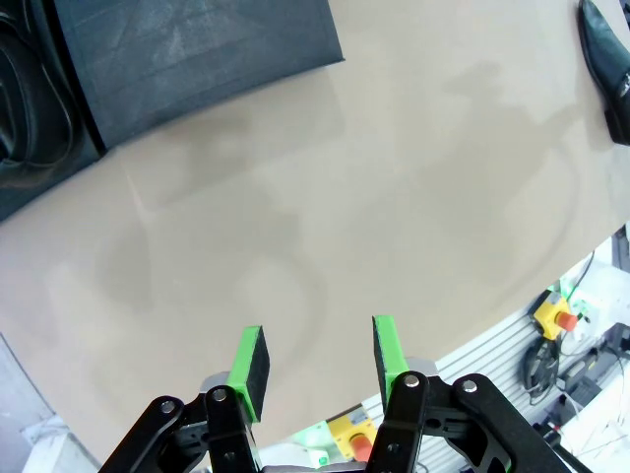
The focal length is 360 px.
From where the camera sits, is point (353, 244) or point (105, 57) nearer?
point (105, 57)

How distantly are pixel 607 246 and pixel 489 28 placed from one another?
681 millimetres

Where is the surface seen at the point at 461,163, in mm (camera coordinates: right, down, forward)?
(173, -95, 398)

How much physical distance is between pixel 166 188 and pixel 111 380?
233mm

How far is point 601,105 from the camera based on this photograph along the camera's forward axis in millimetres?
451

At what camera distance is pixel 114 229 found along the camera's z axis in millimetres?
316

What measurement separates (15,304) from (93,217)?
15.3cm

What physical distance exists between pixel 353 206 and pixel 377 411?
1.463ft

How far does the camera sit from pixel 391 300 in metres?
0.412

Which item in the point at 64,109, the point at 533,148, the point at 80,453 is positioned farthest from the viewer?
the point at 80,453

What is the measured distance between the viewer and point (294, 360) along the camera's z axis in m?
0.397

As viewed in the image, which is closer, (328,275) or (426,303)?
(328,275)

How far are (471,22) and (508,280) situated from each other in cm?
35.5

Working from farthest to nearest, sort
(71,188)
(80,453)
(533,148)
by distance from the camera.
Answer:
(80,453) → (533,148) → (71,188)

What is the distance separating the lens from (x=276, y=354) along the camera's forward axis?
39.0 cm

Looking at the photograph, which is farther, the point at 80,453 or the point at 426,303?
the point at 80,453

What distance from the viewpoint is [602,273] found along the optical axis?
64.2cm

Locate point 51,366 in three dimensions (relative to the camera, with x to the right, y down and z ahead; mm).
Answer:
(-314, 146, 322)

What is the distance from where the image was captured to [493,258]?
442mm

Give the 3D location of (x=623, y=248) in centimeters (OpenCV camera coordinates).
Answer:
(85.3, 1.8, 72.9)

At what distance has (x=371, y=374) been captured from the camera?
16.95 inches

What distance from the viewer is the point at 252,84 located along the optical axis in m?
0.266

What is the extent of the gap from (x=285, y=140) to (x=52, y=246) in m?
0.269
